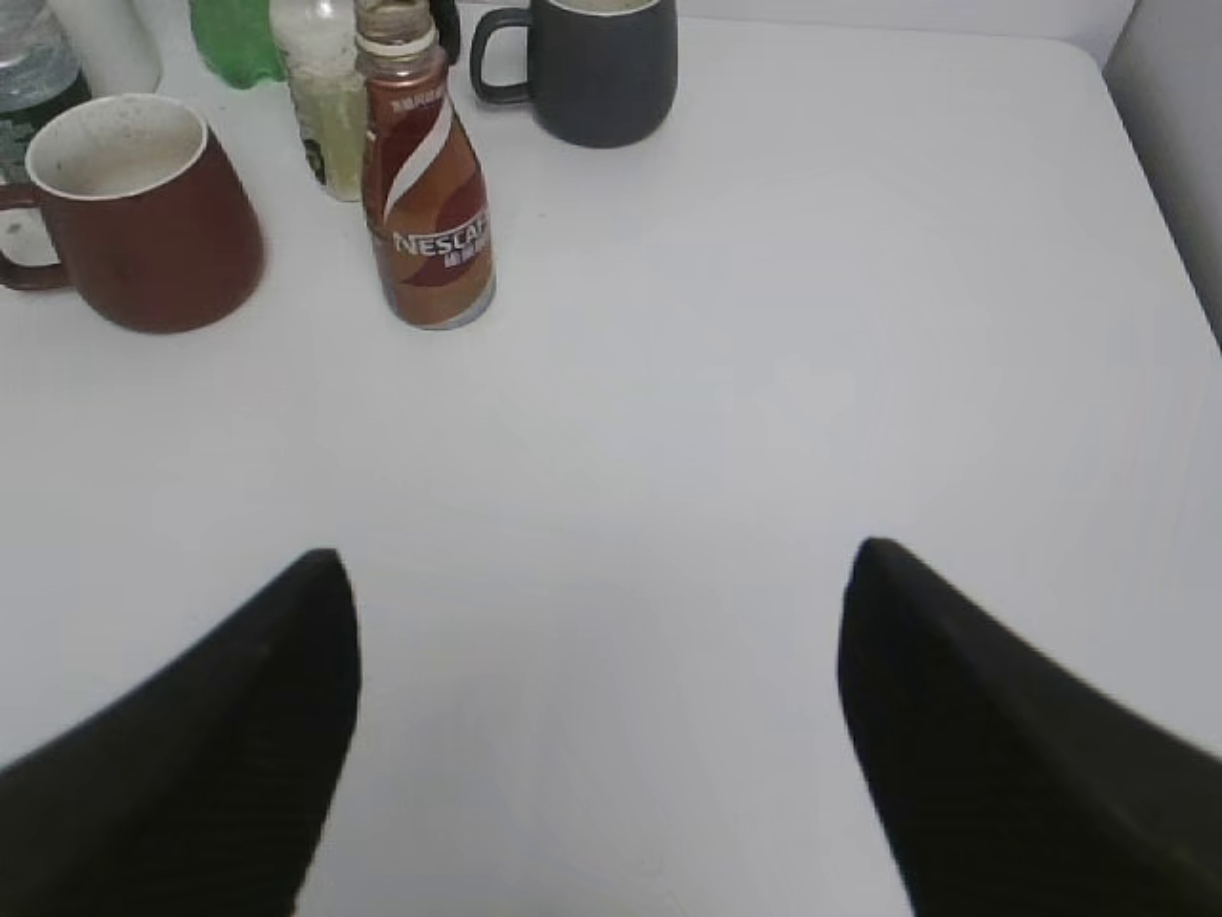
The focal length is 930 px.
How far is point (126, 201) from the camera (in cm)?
39.2
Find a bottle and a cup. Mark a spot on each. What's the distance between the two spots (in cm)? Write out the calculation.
Bottle: at (426, 199), depth ≈ 39.9 cm
Cup: at (128, 258), depth ≈ 40.8 cm
Offset across the image ≈ 13.2 cm
Depth offset = 40.8 − 39.9 = 0.9 cm
Straight-line distance = √(offset across the image² + depth offset²) = √(13.2² + 0.9²) = 13.2 cm
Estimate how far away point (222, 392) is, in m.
0.430
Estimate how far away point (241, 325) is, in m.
0.455
